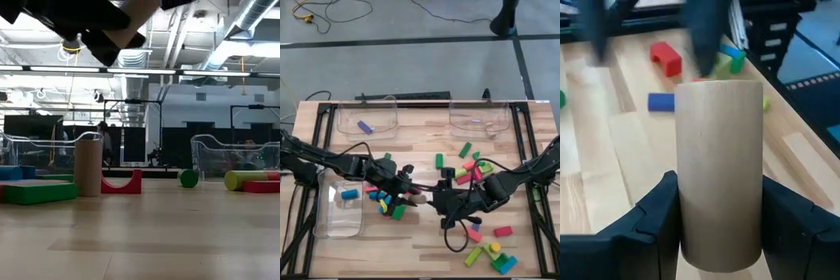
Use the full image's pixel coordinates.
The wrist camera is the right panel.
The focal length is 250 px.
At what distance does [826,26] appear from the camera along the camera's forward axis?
239.9 cm

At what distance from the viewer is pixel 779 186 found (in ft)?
0.296

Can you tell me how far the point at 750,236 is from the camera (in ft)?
0.274

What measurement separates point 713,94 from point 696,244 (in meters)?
0.049

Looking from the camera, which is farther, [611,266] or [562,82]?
[562,82]

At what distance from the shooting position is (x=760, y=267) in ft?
0.807

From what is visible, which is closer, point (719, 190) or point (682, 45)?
point (719, 190)

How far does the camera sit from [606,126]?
343mm

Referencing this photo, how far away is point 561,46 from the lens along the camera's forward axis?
17.92 inches

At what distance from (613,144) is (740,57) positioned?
26.1 centimetres

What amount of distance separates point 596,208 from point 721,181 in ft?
0.761

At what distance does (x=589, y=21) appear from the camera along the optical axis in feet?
0.263

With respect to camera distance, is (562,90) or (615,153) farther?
(562,90)

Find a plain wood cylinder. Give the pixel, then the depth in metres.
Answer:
(719,168), 0.077 metres

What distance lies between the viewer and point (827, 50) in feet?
6.923

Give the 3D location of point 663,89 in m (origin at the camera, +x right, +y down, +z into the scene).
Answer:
(-0.060, -0.082, 0.404)

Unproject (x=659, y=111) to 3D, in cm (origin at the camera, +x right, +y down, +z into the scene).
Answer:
(-6.0, -4.2, 37.0)

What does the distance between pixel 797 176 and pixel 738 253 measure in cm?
26.2
